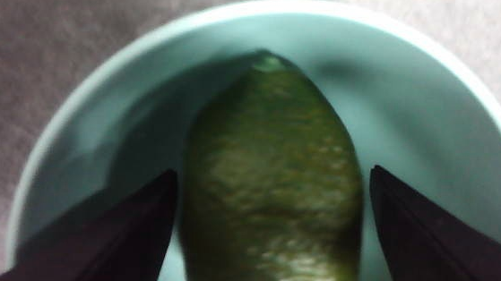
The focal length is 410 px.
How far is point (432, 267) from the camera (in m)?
0.084
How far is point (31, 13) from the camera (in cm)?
13.4
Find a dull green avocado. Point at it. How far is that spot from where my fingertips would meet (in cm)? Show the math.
Where the fingertips would meet: pixel (278, 179), depth ≈ 12.3 cm
Dull green avocado: pixel (269, 180), depth ≈ 9.5 cm
Ahead = object depth - fingertip depth = 9.5 - 12.3 = -2.8 cm
Right of the fingertips ≈ -0.2 cm
Down from the fingertips ≈ -0.7 cm
Total distance = sqrt(ahead^2 + right^2 + down^2) = sqrt((-2.8)^2 + (-0.2)^2 + (-0.7)^2) = 2.9 cm
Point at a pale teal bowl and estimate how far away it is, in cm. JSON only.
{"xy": [430, 118], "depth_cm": 11.5}
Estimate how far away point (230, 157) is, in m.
0.098
